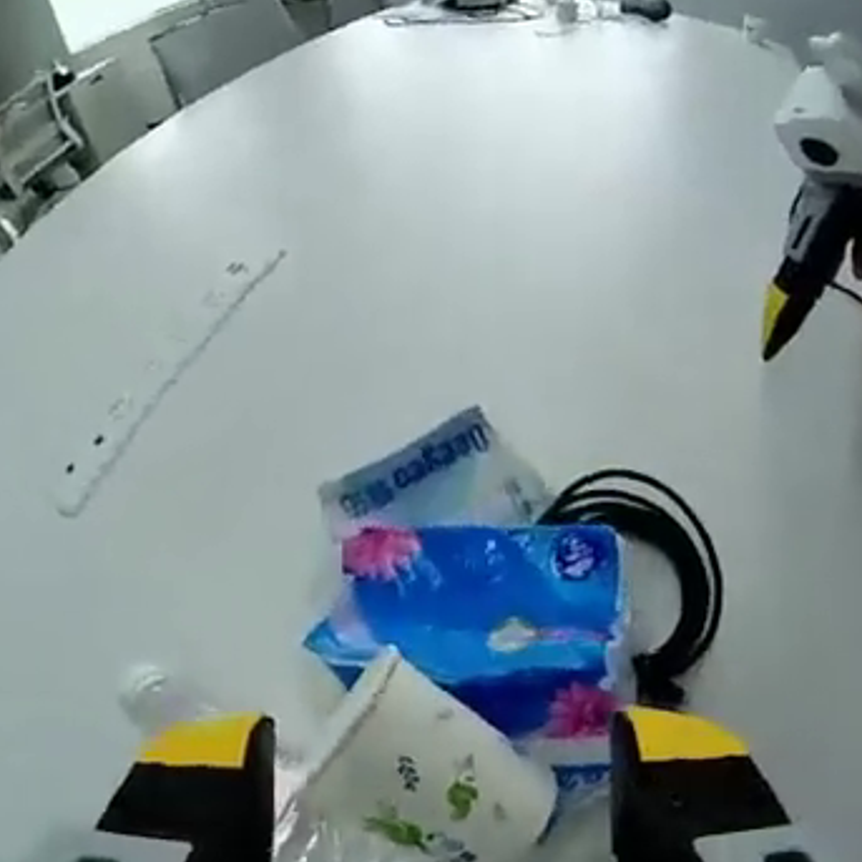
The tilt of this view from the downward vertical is 35°.
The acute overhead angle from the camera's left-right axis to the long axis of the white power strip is 61°.
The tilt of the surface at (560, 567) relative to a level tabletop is 20°.
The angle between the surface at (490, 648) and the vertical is 64°.
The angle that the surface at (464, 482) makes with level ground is 18°.
